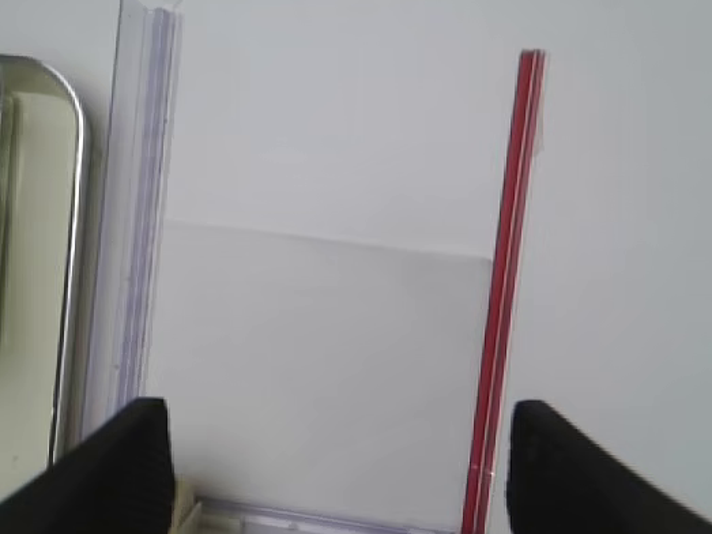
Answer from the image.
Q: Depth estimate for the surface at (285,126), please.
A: 29.8cm.
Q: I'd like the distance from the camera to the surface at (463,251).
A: 29.4cm.
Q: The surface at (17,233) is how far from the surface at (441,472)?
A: 22.3cm.
